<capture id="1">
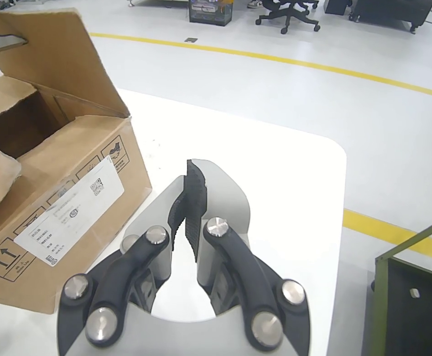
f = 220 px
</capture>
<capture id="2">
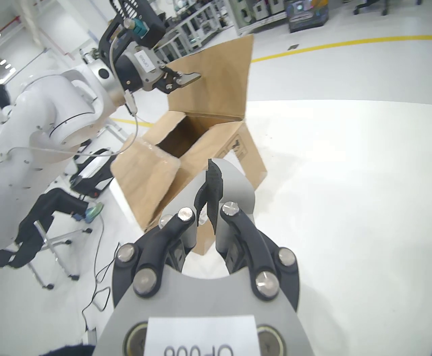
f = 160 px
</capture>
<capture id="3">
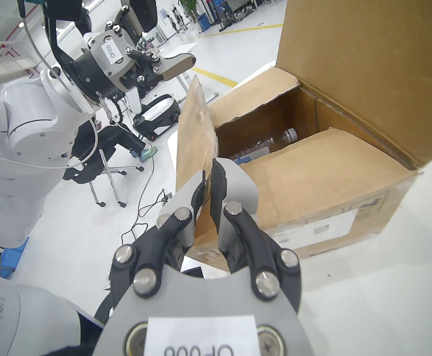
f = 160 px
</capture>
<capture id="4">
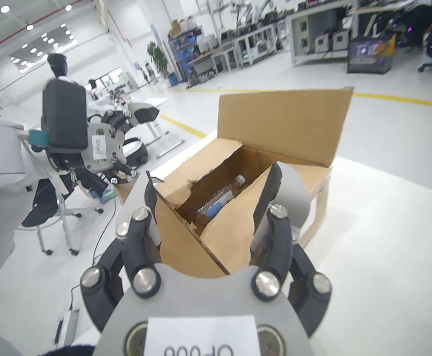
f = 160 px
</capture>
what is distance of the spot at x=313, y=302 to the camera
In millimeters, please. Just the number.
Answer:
61
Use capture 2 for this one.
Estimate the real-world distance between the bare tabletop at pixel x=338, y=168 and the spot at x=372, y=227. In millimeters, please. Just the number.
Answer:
117
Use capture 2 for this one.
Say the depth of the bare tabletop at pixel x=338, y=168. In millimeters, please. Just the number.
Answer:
299
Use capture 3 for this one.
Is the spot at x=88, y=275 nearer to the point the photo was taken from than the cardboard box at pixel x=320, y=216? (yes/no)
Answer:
No
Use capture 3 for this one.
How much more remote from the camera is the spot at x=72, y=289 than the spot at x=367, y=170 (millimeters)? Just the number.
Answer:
1312
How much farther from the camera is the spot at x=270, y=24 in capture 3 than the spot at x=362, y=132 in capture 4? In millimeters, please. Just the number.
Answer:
1548
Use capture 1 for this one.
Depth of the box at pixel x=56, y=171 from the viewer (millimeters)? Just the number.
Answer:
205
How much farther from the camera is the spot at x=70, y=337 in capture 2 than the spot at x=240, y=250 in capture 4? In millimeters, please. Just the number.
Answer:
882
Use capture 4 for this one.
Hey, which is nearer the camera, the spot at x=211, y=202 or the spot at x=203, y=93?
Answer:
spot at x=211, y=202
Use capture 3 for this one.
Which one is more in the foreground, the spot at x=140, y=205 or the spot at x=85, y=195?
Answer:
spot at x=140, y=205
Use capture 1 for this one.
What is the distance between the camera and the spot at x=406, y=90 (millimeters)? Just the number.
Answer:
1790
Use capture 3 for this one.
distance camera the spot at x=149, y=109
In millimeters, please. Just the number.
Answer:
2276
